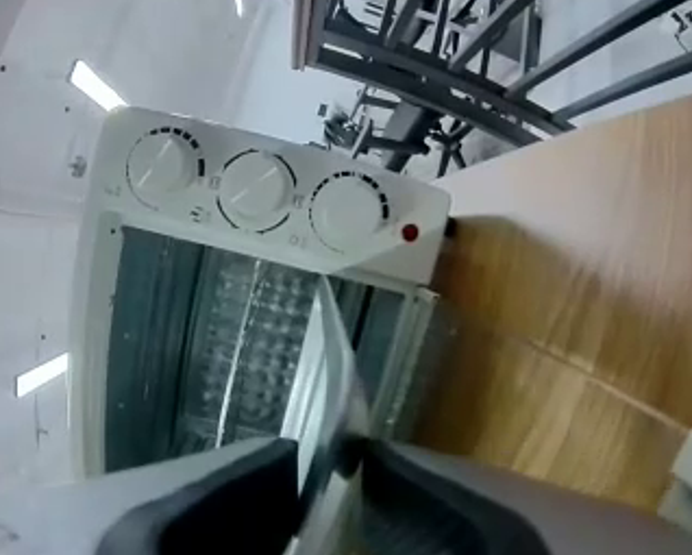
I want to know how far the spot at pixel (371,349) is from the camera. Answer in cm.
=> ~26.2 cm.
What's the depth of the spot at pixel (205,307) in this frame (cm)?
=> ~43.4 cm.
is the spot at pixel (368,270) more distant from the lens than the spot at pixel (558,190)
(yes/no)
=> Yes.
